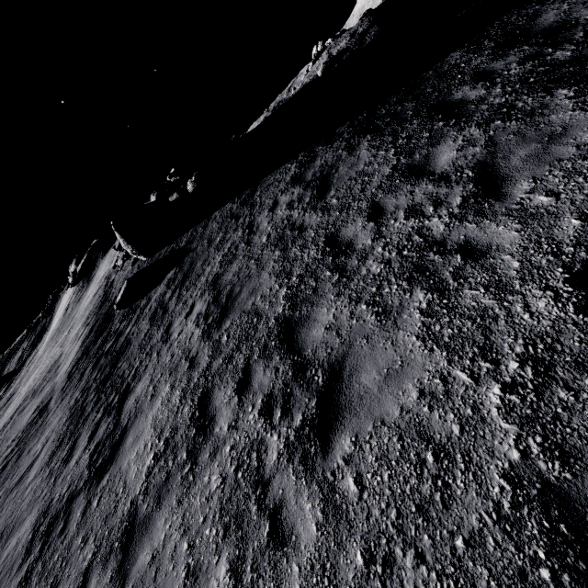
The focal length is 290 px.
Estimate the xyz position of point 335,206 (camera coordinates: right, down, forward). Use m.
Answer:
(0.98, -2.07, 6.93)

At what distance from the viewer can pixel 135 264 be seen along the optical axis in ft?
51.0

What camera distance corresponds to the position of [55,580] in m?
5.25

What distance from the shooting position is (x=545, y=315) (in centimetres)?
292

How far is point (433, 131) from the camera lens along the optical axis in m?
6.27

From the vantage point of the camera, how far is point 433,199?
504cm

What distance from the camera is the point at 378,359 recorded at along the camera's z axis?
3818mm

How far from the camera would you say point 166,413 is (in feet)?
20.2

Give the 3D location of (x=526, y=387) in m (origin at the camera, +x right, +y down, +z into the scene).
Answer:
(2.10, 0.84, 2.65)

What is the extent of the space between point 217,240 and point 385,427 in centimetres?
904

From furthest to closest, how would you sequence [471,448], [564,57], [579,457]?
1. [564,57]
2. [471,448]
3. [579,457]

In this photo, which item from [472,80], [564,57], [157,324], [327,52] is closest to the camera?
[564,57]

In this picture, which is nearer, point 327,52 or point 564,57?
point 564,57

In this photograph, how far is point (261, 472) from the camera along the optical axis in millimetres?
3891

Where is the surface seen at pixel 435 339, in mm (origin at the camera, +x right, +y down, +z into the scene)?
(1677, 541, 3496)

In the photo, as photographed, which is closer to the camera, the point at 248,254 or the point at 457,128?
the point at 457,128

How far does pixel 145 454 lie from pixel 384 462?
4.98m

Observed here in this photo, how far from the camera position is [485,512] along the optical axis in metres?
2.33

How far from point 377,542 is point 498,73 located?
8.50 metres

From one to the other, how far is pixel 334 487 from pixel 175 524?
278 cm

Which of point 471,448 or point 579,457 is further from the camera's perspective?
point 471,448

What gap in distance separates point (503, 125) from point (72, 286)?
106 ft

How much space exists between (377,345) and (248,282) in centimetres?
423
